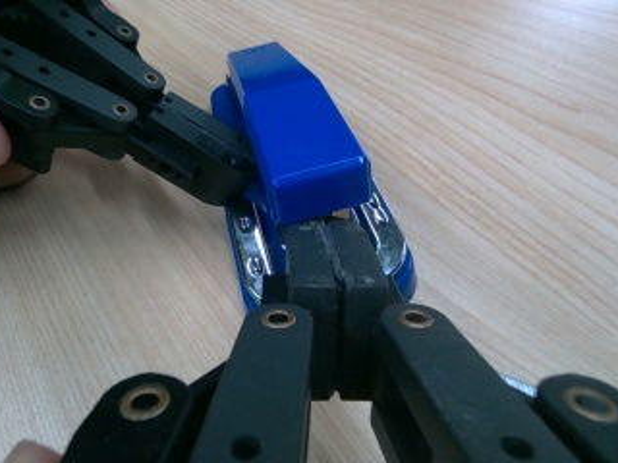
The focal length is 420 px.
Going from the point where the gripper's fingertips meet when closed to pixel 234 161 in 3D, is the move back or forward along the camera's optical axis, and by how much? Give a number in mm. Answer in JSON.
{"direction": "forward", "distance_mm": 29}

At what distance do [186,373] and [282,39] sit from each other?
19.5 centimetres

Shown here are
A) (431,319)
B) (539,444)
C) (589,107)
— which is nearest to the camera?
(539,444)

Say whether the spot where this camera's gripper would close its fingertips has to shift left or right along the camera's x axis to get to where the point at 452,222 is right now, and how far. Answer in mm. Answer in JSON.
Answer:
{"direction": "right", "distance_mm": 49}

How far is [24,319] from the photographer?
0.485 feet

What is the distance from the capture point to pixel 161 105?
135 millimetres

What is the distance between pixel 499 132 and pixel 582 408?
0.494 feet

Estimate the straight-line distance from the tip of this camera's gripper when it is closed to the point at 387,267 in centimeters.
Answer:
1.8

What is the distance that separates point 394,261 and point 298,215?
0.033 m

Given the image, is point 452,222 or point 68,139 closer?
point 68,139

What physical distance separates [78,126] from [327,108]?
0.076m

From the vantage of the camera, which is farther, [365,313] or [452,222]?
[452,222]

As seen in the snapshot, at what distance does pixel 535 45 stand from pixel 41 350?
26.0 cm

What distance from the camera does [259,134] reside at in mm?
105

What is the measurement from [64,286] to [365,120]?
0.476ft

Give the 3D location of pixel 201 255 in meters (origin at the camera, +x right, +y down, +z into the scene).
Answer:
(-0.041, 0.009, 0.158)

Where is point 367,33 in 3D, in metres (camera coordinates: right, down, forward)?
(0.033, -0.112, 0.239)

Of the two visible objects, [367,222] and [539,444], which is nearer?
[539,444]

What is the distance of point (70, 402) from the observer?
129 mm

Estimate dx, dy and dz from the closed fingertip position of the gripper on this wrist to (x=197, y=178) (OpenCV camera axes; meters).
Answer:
(-0.042, -0.025, 0.031)

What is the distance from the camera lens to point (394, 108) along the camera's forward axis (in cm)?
19.8

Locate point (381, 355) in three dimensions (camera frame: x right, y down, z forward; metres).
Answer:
(0.012, 0.021, 0.071)

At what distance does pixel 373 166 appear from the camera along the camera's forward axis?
0.177 meters

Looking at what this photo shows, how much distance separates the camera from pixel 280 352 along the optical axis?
6.1cm

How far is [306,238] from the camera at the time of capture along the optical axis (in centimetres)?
9.3

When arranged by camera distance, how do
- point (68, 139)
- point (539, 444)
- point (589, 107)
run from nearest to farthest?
point (539, 444)
point (68, 139)
point (589, 107)

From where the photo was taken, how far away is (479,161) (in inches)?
6.84
